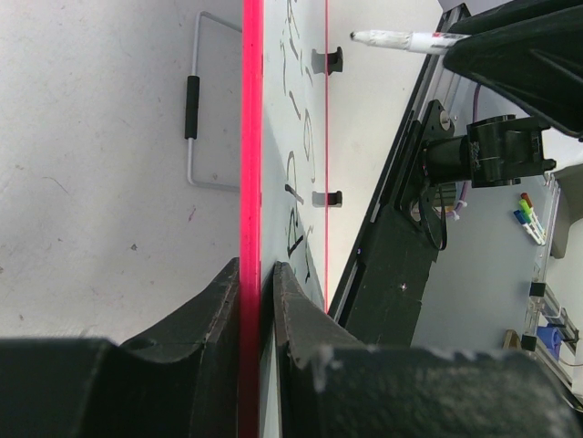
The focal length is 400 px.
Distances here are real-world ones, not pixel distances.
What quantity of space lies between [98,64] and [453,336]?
1.940ft

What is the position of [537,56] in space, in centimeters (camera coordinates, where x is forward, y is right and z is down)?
(18.6, 11.3, -7.5)

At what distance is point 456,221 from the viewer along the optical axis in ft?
2.089

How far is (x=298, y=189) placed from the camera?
19.3 cm

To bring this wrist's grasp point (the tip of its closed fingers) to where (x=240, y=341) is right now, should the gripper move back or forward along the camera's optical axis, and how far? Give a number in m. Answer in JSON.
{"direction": "back", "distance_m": 0.037}

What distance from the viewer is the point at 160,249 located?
312 millimetres

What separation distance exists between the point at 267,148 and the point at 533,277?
35.66 inches

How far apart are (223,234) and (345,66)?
0.263 metres

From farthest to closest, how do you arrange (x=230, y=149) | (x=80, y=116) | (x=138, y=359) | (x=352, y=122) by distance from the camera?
(x=352, y=122) > (x=230, y=149) > (x=80, y=116) > (x=138, y=359)

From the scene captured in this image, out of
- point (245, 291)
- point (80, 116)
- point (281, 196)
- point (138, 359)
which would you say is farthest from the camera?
point (80, 116)

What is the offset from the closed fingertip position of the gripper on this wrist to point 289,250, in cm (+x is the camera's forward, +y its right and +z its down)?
(1.7, 1.1, -0.6)

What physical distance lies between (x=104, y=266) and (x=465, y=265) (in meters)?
0.562

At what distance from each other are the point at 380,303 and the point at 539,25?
36.9 centimetres

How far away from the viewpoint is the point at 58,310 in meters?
0.260

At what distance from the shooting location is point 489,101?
736 mm

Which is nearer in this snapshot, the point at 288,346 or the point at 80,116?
the point at 288,346

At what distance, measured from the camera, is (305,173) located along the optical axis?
0.216 meters

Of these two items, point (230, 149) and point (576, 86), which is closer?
point (576, 86)

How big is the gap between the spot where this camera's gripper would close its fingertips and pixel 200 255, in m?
0.198

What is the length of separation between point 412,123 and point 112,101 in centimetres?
41.1

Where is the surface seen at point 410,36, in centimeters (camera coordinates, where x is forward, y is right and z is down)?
(20.2, 6.0, -9.2)

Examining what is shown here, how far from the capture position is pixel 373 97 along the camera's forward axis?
1.664 feet

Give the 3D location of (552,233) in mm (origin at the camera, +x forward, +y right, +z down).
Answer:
(947, 612, 33)

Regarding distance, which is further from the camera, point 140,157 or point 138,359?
point 140,157

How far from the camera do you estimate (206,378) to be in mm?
66

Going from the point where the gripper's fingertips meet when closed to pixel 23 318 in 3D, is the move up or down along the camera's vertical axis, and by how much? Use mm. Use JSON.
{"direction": "down", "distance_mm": 46}

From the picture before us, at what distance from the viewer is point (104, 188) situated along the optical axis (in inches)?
11.19
